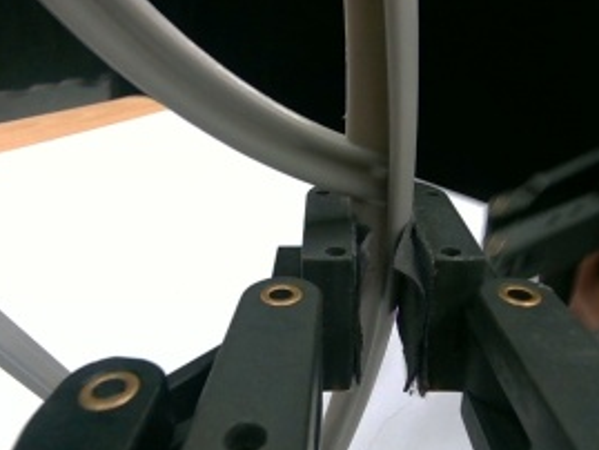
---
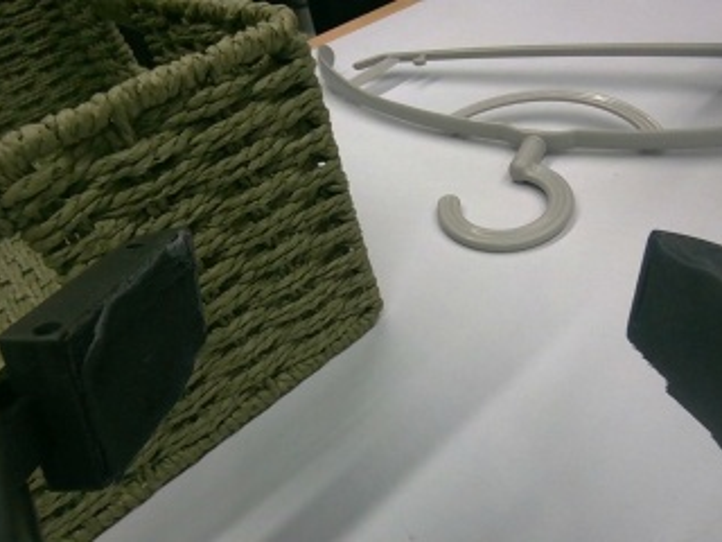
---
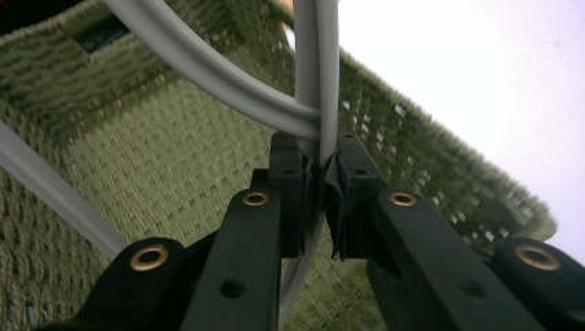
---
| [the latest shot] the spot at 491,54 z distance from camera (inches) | 13 |
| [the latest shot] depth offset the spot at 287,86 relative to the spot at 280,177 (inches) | 9 |
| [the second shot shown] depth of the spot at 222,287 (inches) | 6 |
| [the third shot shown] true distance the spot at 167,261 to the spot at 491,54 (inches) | 16 |
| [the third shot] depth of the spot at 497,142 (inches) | 11 |
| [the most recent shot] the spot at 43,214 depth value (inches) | 9 |
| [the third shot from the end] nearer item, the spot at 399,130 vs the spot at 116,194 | spot at 399,130 |
